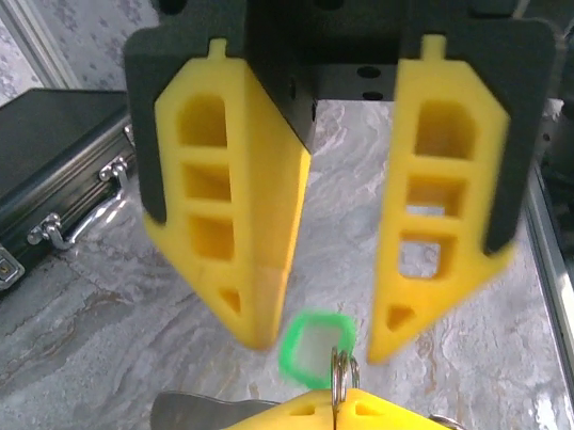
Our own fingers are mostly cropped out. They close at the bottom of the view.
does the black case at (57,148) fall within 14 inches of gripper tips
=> no
